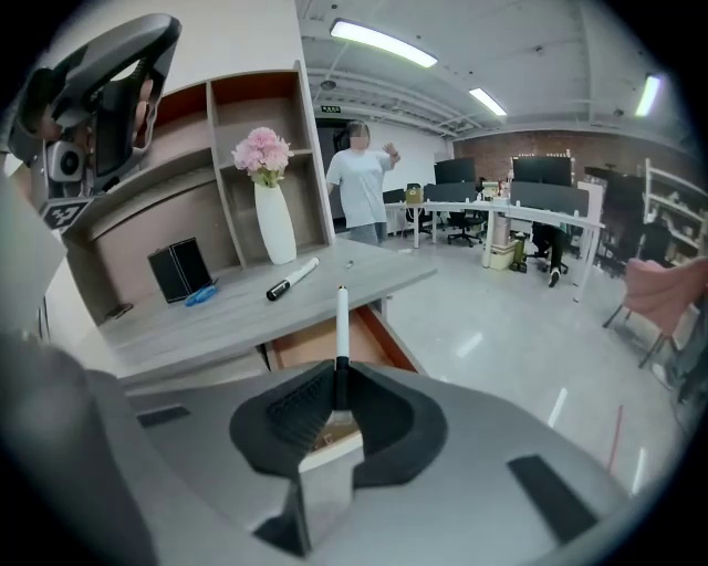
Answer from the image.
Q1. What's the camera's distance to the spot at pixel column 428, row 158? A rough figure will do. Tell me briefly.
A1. About 136 inches.

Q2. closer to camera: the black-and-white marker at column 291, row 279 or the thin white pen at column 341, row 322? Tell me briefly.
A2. It's the thin white pen.

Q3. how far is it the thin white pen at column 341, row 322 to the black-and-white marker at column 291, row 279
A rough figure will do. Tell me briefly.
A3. Roughly 6 inches.

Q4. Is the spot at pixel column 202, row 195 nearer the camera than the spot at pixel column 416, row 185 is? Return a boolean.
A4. True

